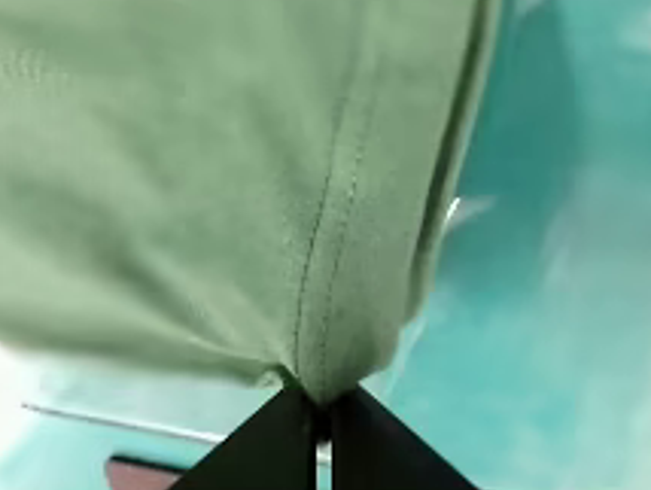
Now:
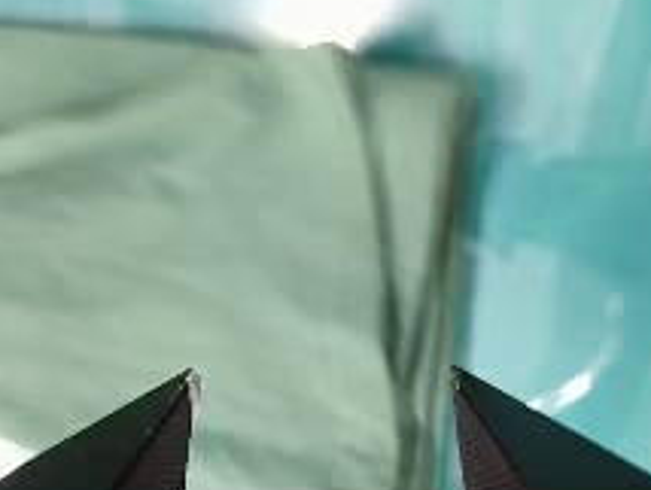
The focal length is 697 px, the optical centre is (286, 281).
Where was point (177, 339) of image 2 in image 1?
out of view
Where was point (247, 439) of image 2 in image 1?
out of view
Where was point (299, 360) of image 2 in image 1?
out of view
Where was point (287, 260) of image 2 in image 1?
out of view
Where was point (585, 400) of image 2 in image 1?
out of view
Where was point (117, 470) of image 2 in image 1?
on the gripper
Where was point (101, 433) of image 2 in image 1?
on the gripper
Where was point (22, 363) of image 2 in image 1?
out of view
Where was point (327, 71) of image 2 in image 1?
out of view
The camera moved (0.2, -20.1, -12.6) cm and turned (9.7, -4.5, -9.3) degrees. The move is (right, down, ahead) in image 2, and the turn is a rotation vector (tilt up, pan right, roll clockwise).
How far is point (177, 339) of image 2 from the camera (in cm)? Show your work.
In image 1: out of view, so can't triangulate
Depth by eye: about 26.2 cm
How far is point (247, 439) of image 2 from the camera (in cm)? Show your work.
In image 1: out of view, so can't triangulate
Depth by eye: about 26.6 cm
